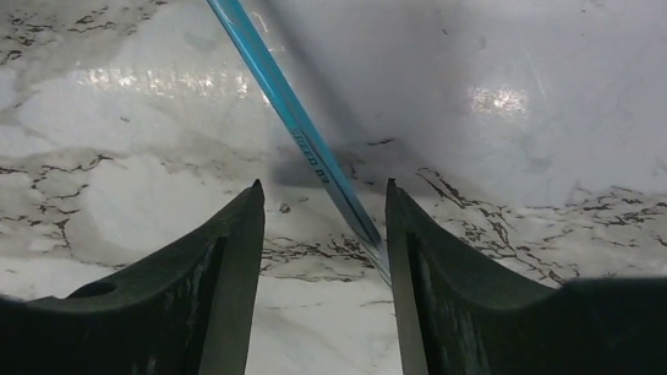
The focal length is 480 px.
How far off is the racket shaft at pixel <242, 38> from the hand's fingertips, in cm? Answer in JSON.
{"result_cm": 5}
